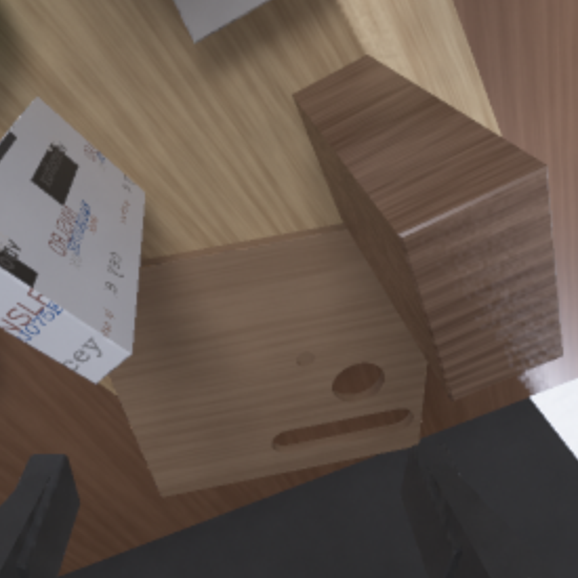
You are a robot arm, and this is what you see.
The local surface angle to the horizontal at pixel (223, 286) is 0°.
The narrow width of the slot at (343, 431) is 0.028 metres.
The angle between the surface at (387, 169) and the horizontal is 90°.
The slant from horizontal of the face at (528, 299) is 0°.
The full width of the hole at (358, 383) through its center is 0.040 metres.
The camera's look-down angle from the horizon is 55°.
